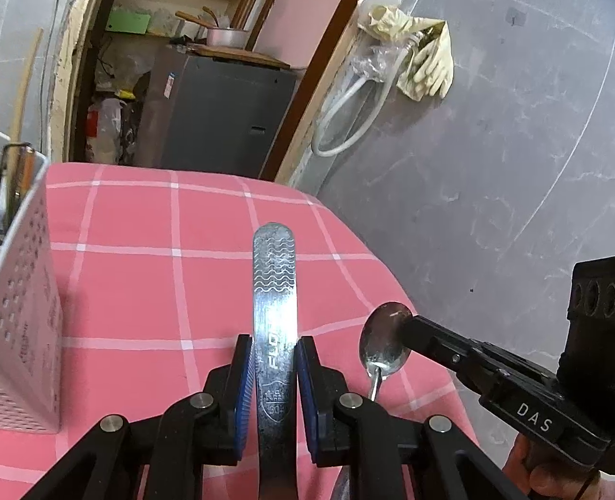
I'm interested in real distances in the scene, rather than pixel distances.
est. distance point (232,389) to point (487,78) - 80.7 centimeters
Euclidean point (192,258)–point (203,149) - 95.0 centimeters
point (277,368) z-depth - 11.1 centimeters
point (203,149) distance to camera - 109.0 centimeters
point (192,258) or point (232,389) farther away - Point (192,258)
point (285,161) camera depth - 93.9 centimeters
